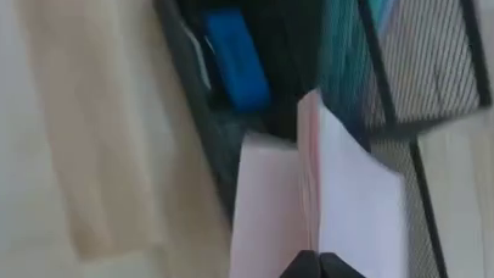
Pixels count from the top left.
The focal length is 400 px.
Query: How wide should I open the fingers to get around the blue eraser at column 245, row 81?
Result: 21mm
Query: Please estimate the real-world length of the blue eraser at column 245, row 81, taking its longest visible dimension.
Result: 54mm
Query: what depth is the blue eraser at column 245, row 81 at
Result: 207mm
